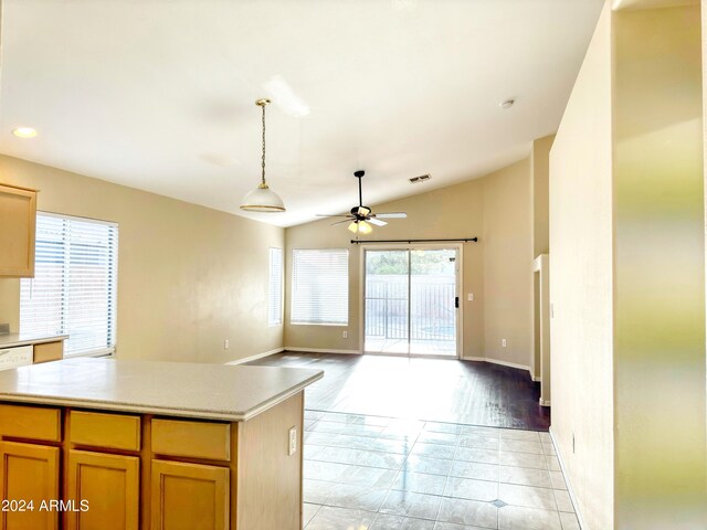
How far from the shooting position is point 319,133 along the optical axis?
441 centimetres

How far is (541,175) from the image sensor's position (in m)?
6.16

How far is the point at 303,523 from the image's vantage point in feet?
8.14

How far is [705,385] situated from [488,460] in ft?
7.11

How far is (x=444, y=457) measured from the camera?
140 inches

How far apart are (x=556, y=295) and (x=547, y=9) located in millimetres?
2063

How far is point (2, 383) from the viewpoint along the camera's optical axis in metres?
2.11

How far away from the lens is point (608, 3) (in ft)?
5.98

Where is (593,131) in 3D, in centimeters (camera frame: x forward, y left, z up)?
(214, -113, 62)

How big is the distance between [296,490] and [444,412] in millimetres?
2867

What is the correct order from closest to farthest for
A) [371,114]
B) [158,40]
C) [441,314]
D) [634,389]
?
1. [634,389]
2. [158,40]
3. [371,114]
4. [441,314]

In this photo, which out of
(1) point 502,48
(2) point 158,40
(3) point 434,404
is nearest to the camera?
(2) point 158,40

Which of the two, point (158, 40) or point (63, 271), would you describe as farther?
point (63, 271)

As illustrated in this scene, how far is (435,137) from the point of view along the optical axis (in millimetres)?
5211

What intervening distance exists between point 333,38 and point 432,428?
3377mm

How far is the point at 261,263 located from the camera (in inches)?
318

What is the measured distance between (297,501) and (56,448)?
3.65 ft

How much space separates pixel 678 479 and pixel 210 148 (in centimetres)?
416

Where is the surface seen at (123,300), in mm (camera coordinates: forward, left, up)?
(4934, 2488, -388)

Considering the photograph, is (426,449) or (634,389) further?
(426,449)

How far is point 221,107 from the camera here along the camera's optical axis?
11.5 ft

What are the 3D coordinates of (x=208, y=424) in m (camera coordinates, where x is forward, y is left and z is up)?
(1.75, 0.56, -0.61)

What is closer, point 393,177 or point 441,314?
point 393,177
